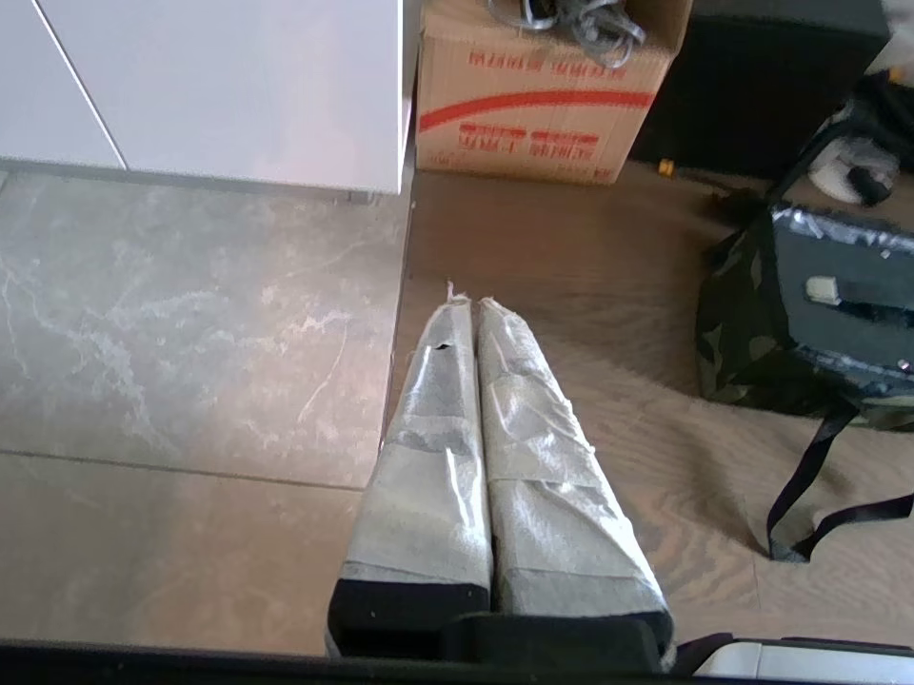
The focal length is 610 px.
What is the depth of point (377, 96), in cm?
64.8
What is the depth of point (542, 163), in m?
0.916
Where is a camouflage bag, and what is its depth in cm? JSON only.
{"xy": [859, 315], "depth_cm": 68.7}
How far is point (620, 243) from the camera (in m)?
0.908
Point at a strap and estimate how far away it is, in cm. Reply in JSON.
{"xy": [889, 510], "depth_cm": 72.2}
